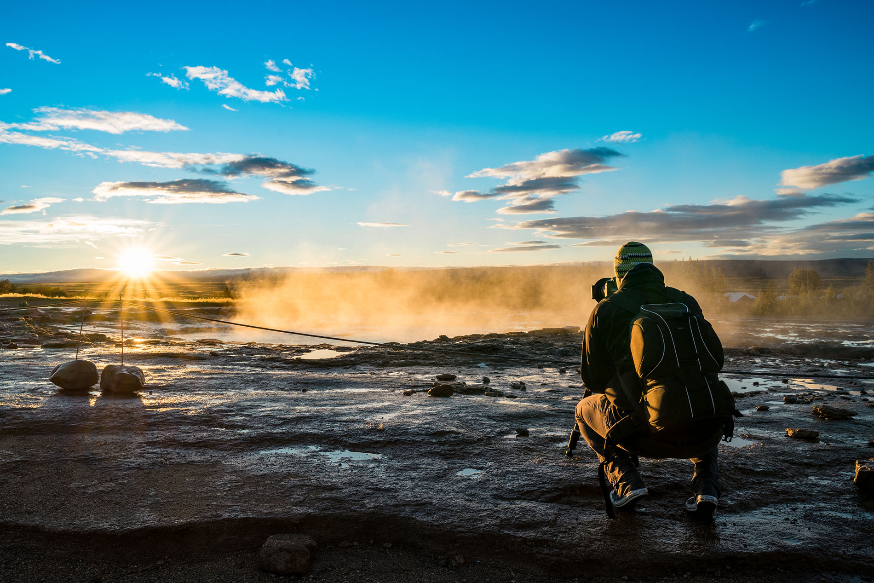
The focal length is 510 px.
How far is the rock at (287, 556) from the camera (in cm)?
288.1
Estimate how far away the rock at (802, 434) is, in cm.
553.1
